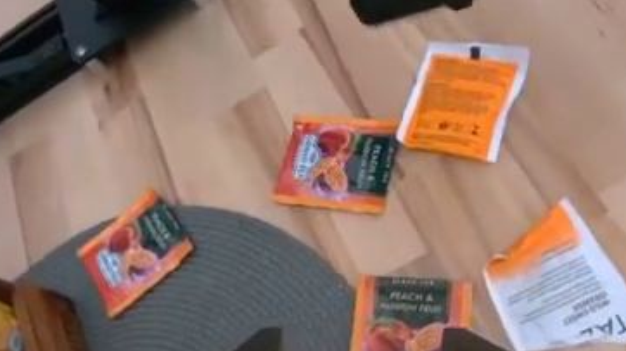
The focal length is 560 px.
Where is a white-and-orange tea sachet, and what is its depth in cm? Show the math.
Location: (568, 305)
Endpoints: (509, 334), (611, 263)
Apparent size = √((611 - 509)² + (334 - 263)²) = 124 px
Real size ≈ 6.4 cm
Depth = focal length × real size / apparent size = 560 × 6.4 / 124 = 28.9 cm
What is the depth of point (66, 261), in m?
0.421
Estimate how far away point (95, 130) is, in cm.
46.0
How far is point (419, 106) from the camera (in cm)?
36.2
